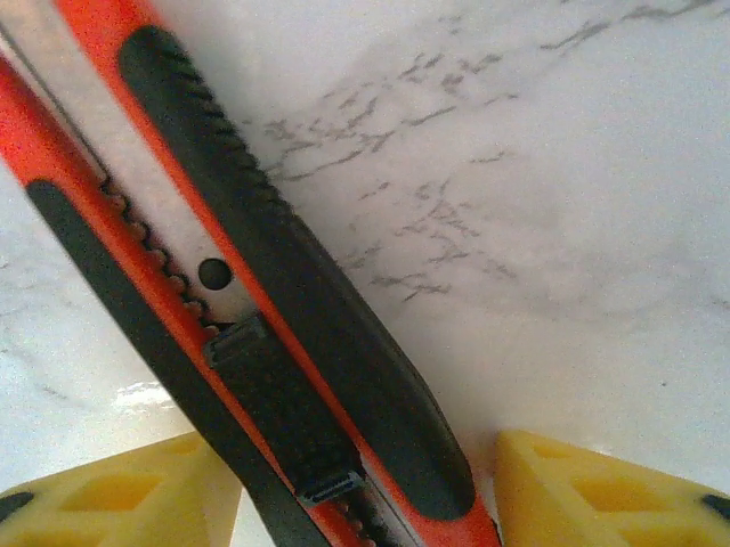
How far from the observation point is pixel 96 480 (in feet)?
0.230

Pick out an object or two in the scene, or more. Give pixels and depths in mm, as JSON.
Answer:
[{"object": "orange-and-black utility knife", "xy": [262, 342], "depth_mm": 73}]

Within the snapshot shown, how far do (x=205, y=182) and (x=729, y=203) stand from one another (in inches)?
3.45

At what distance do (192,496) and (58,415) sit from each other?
0.042 meters

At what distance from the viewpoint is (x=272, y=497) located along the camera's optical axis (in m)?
0.086

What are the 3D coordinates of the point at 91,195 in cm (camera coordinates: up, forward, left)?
(1.4, 7.4, 4.5)

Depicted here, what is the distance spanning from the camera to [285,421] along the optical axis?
77 millimetres

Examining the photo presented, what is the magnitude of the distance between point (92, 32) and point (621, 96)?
8.2 cm

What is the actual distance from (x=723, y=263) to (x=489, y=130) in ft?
0.163

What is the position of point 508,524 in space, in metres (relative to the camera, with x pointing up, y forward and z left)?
(-0.048, 0.086, -0.028)

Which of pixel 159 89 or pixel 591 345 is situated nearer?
pixel 159 89

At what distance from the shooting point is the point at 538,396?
89 millimetres

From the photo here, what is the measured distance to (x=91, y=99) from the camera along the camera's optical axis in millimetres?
73

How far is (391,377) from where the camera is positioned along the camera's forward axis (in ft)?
0.245

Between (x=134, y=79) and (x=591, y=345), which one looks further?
(x=591, y=345)

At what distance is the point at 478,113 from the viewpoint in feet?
0.240

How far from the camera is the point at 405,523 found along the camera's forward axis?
0.293 feet
